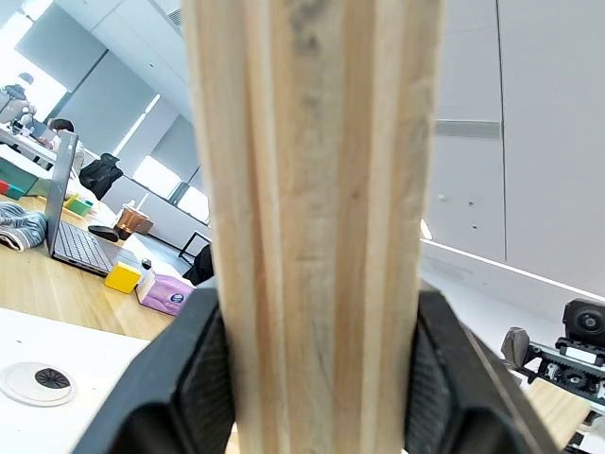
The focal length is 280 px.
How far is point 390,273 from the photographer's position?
0.203 feet

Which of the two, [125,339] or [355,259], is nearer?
[355,259]

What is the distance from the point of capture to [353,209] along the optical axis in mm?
60

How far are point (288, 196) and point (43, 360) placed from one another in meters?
0.373

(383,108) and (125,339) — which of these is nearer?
(383,108)

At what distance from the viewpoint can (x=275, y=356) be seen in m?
0.068

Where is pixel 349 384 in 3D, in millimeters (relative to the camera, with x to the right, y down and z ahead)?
(9, 32, 69)

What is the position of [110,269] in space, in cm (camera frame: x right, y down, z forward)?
(-46.7, 4.6, 66.5)

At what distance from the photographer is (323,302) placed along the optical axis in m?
0.064

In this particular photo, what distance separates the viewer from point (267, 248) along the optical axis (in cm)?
6.3

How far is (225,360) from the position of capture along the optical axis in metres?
0.069

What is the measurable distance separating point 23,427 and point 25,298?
28.9 cm

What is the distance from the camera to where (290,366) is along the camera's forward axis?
0.069 m

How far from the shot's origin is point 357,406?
0.232ft

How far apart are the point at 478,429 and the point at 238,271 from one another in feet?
0.181

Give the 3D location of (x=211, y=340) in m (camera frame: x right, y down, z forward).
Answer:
(-0.022, 0.020, 0.063)

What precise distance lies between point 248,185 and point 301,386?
0.049 metres

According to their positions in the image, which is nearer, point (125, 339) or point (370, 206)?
point (370, 206)

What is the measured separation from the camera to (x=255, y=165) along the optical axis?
0.060 meters

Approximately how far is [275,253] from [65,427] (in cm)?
29.8
